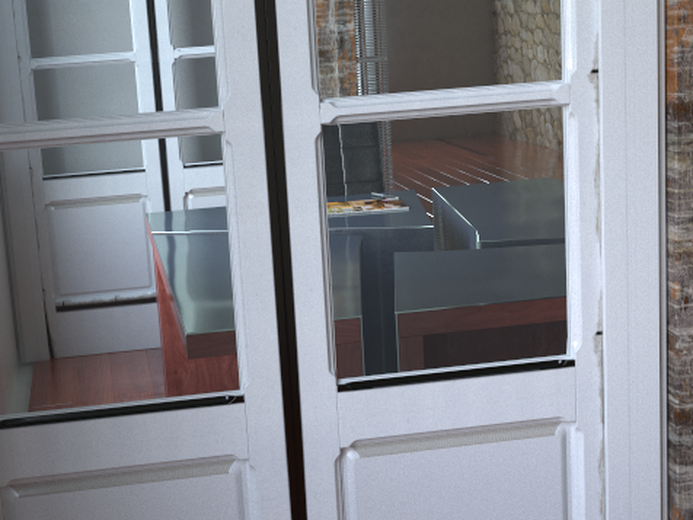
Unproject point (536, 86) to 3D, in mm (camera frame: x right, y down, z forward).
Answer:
(299, -273, 2054)

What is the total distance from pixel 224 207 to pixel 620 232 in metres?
0.64

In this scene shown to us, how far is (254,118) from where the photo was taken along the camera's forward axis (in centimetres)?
196

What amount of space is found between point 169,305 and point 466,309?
0.48 meters

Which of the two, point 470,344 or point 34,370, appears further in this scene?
point 470,344

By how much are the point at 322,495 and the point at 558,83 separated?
2.50 ft

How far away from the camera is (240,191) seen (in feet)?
6.49

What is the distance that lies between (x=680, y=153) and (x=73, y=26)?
97 cm

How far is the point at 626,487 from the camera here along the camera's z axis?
7.19 feet

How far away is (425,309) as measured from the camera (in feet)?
6.86

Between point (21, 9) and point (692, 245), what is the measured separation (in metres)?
1.12

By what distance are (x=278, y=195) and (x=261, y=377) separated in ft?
0.96

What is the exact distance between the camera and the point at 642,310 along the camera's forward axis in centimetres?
214

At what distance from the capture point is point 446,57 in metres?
2.02

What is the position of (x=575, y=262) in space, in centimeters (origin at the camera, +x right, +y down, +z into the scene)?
(37, 0, 212)

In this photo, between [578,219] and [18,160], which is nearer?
[18,160]

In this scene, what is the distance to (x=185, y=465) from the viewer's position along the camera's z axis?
6.76 ft

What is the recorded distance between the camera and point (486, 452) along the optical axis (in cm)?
216

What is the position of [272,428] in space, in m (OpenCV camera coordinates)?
(-0.12, 0.27, 2.06)

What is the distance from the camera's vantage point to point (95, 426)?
200 centimetres

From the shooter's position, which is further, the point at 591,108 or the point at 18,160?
the point at 591,108
